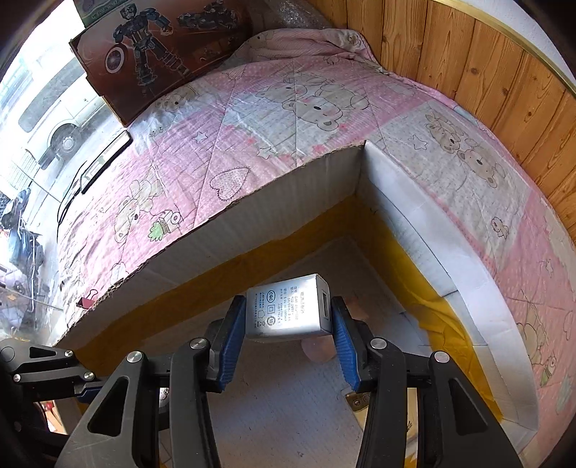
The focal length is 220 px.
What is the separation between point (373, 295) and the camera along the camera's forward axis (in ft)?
0.60

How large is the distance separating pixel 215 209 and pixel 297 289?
17.3cm

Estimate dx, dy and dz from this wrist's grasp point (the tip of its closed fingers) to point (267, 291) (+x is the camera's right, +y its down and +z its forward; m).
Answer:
(-0.012, -0.012, -0.016)

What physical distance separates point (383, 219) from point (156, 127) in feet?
1.50

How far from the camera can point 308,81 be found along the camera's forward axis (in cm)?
33.2

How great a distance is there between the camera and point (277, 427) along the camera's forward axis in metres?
0.15

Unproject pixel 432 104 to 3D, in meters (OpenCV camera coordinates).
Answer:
(0.263, -0.253, 0.279)

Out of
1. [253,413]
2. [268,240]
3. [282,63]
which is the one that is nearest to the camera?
[268,240]

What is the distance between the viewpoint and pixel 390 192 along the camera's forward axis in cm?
10.4

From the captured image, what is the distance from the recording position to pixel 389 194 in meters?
0.10

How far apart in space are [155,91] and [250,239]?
1.838 feet

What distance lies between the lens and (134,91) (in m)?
0.34

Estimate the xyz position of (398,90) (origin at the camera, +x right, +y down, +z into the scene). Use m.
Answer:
(0.206, -0.286, 0.301)

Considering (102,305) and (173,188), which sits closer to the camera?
(102,305)

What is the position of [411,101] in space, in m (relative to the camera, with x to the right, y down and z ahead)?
(0.218, -0.252, 0.286)

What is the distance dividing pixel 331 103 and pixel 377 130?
3.65 inches

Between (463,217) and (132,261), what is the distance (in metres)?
0.41

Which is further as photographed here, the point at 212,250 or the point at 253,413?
the point at 253,413

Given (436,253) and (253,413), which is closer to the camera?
(436,253)

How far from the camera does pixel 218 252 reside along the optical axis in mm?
117

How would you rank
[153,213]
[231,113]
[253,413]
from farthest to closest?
[231,113] > [153,213] > [253,413]

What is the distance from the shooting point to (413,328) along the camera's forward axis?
0.17 metres

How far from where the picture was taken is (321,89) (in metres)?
0.32

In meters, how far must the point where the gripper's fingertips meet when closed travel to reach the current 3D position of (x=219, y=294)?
0.06

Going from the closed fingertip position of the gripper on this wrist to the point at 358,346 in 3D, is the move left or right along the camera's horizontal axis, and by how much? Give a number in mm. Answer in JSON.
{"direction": "right", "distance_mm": 26}

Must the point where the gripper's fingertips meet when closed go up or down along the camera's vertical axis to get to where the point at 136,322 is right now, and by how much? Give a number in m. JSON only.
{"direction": "down", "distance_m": 0.019}

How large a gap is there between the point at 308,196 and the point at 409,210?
0.178 ft
